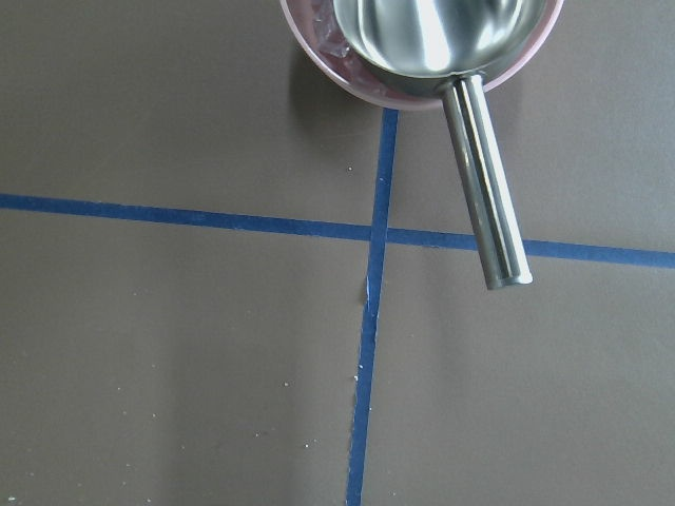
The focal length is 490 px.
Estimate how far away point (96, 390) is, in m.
0.33
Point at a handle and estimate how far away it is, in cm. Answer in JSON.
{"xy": [477, 152], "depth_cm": 21.4}
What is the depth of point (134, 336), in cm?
32.6
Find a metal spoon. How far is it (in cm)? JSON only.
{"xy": [429, 47], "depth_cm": 23.5}
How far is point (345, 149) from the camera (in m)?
0.32
